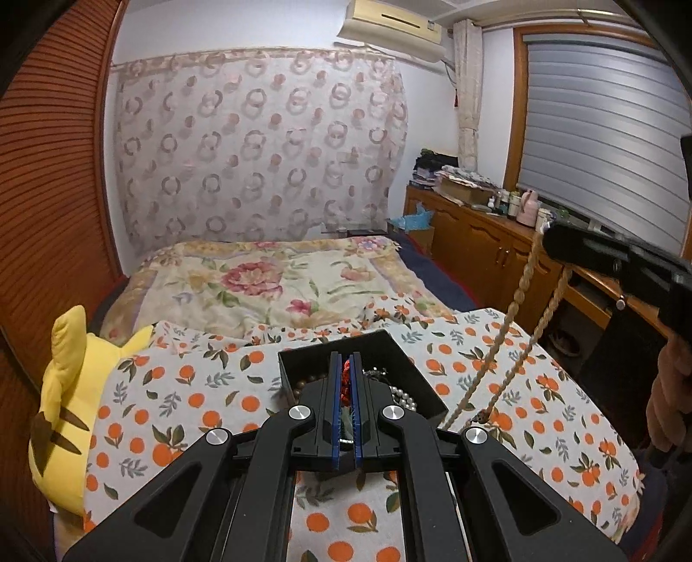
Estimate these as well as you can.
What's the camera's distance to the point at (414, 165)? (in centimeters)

210 cm

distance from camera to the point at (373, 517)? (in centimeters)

17 cm

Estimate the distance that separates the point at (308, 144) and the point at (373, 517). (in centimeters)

208 cm

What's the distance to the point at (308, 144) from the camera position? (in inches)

69 in

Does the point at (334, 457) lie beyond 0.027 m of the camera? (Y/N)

Y

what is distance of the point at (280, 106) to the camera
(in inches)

60 in

